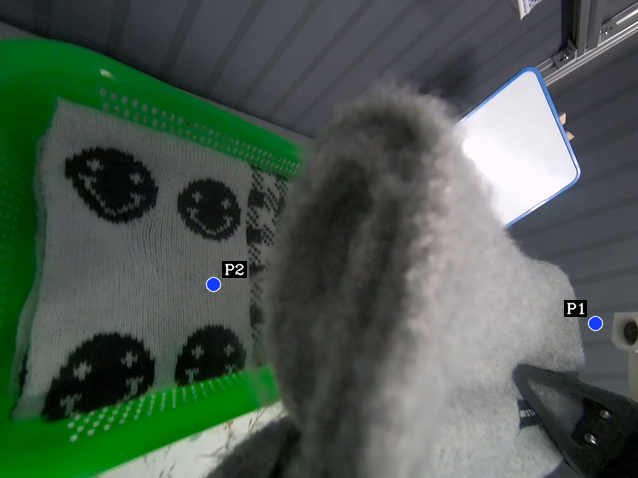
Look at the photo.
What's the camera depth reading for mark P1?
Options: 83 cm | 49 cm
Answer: 49 cm
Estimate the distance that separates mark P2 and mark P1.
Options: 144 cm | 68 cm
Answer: 68 cm
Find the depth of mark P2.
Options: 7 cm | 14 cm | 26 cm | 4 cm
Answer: 26 cm
